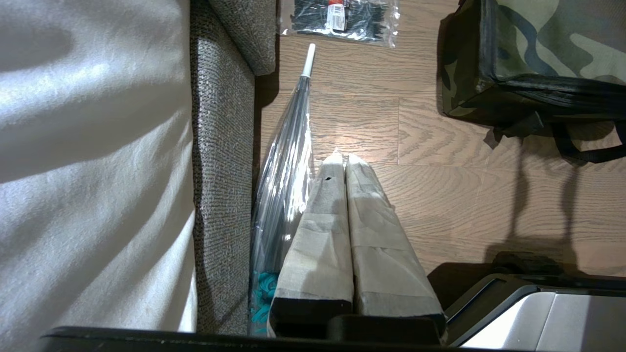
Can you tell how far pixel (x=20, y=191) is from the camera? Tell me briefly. Pixel (x=20, y=191) is at a depth of 0.126 meters.
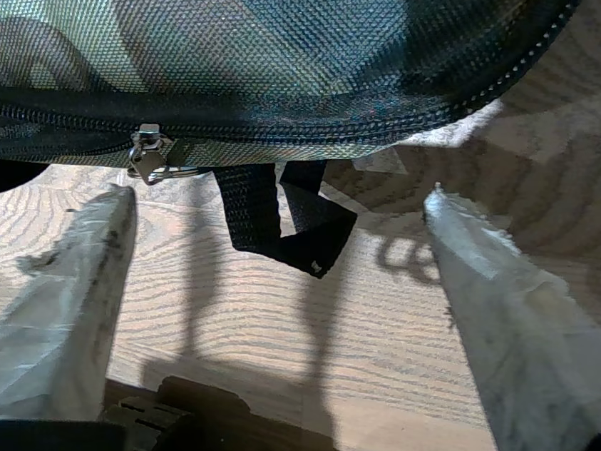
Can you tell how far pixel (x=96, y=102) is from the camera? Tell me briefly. Pixel (x=96, y=102) is at a depth of 0.125 meters.
